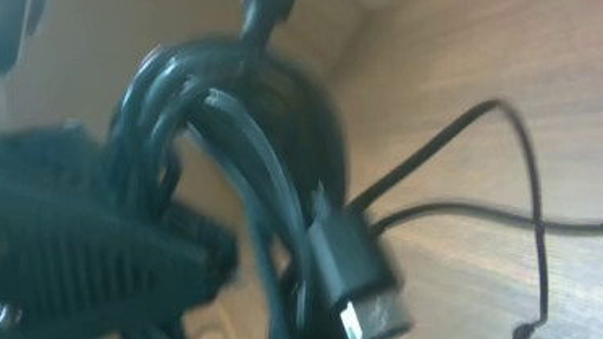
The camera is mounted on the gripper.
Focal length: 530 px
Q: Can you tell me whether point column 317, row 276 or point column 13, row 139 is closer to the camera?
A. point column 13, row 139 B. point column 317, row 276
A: B.
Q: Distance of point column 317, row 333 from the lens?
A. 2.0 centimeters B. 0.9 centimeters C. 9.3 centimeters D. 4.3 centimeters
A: C.
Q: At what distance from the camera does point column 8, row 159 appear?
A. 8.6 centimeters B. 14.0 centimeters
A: B.
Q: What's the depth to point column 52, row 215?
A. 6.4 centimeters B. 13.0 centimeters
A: B.
